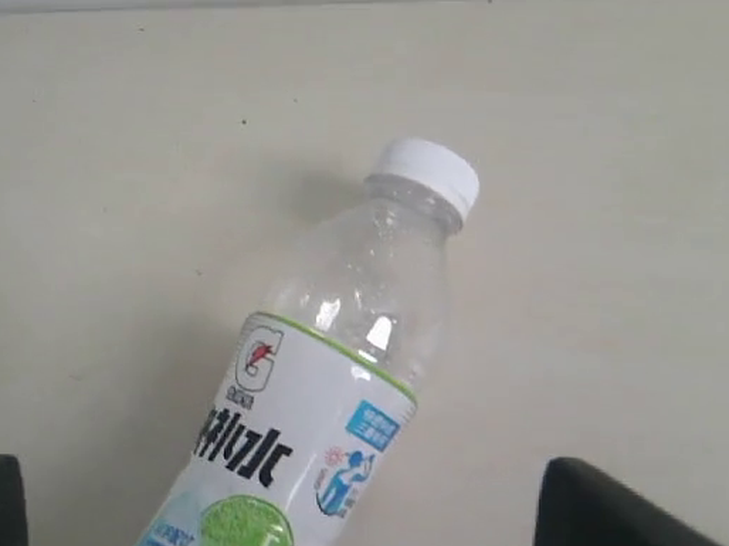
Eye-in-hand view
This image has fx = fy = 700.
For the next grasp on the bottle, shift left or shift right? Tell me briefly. Right, no doubt.
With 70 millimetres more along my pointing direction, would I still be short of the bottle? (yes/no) Yes
